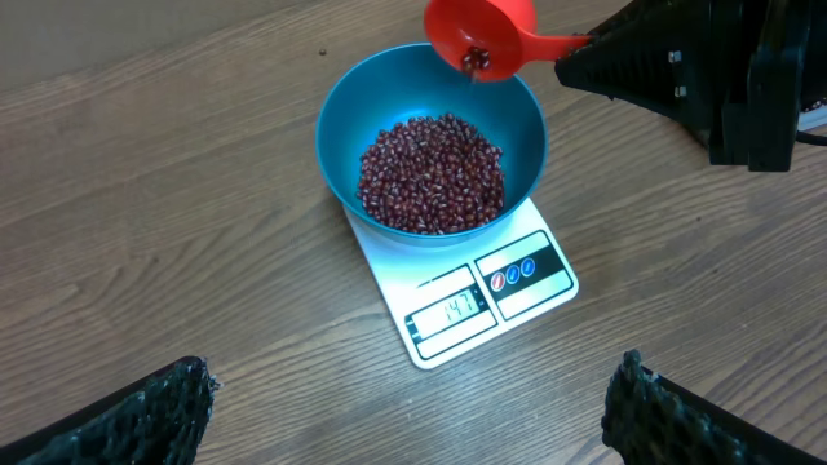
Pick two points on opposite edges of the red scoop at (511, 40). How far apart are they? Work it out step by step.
Actual size ≈ 9.2 cm
Edge pixels: (429, 40), (588, 40)
Apparent size = 588 - 429 = 159 px
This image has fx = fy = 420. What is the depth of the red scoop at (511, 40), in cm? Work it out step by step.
Distance = focal length × actual size / apparent size = 420 × 9.2 / 159 = 24.3 cm
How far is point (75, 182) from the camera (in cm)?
40.7
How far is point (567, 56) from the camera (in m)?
0.22
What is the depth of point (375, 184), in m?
0.35
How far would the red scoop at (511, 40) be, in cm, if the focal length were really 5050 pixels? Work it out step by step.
Distance = focal length × actual size / apparent size = 5050 × 9.2 / 159 = 292.2 cm
